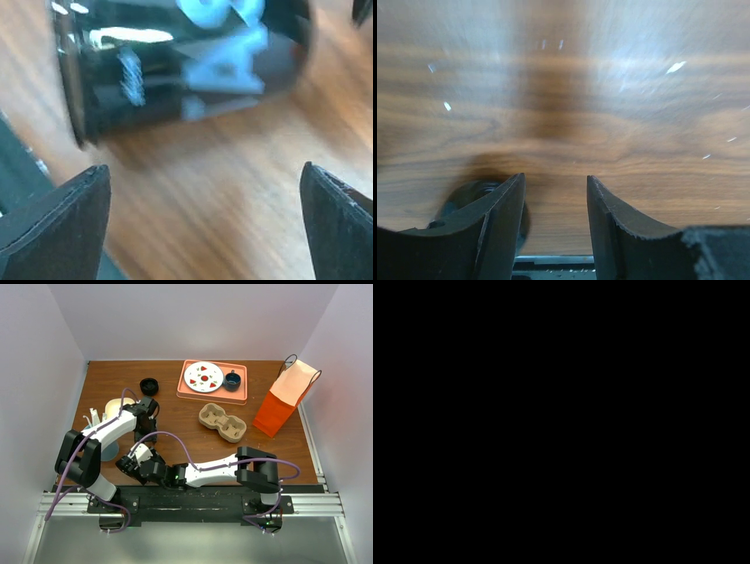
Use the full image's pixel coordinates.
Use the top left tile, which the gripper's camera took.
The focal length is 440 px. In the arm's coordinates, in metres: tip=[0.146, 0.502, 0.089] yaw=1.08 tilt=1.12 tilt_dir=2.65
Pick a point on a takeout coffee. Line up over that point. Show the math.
Takeout coffee: pixel (177, 38)
Going straight down, the gripper lands at: (204, 194)
Error right in the image ≈ -0.010 m
Error up in the image ≈ 0.046 m
Image right, in the arm's axes = (cos(yaw), sin(yaw)) = (cos(1.08), sin(1.08)) = (0.471, 0.882)
Image up, in the arm's axes = (-sin(yaw), cos(yaw)) = (-0.882, 0.471)
Move = error right · image right + error up · image up = -0.010 · (0.471, 0.882) + 0.046 · (-0.882, 0.471) = (-0.045, 0.013) m
Goal = tip + move = (0.146, 0.502) + (-0.045, 0.013) = (0.101, 0.515) m
Distance to move = √((-0.045)² + 0.013²) = 0.047 m
Lined up before the move (within 0.02 m)? 0.047 ≥ 0.02, so no
